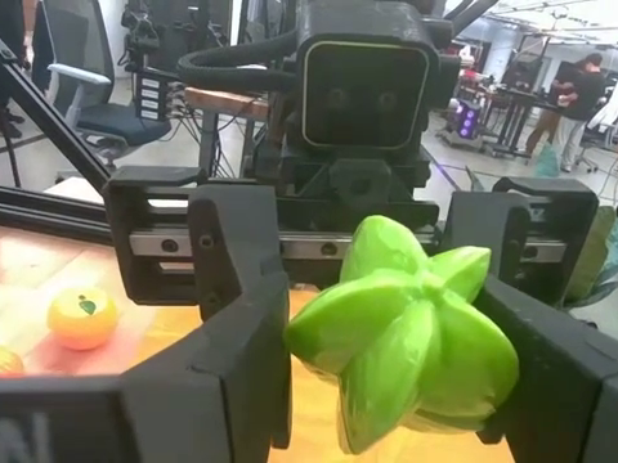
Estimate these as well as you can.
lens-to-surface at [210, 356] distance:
0.2 ft
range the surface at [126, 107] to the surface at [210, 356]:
8.0 ft
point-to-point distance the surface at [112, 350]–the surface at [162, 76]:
5.2 ft
